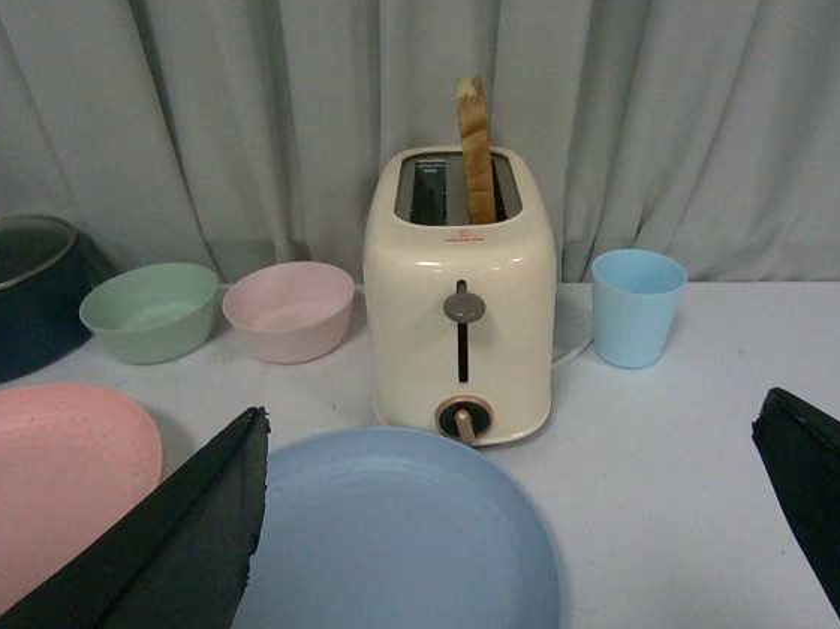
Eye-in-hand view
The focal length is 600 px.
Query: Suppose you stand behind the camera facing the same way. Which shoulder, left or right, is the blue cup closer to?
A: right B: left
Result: A
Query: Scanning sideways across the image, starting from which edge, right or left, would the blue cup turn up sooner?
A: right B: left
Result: A
